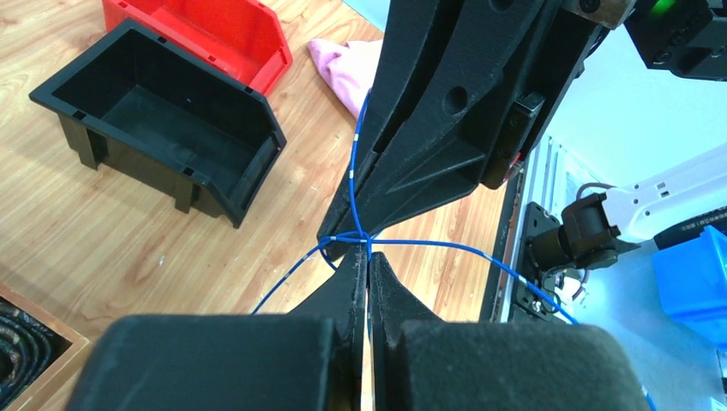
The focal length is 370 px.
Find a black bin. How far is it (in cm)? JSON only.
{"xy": [165, 120], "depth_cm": 39.7}
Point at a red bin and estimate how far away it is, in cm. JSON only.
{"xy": [228, 30], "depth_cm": 46.1}
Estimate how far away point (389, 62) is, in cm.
13.1
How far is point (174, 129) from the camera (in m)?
0.398
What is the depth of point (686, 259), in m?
0.685
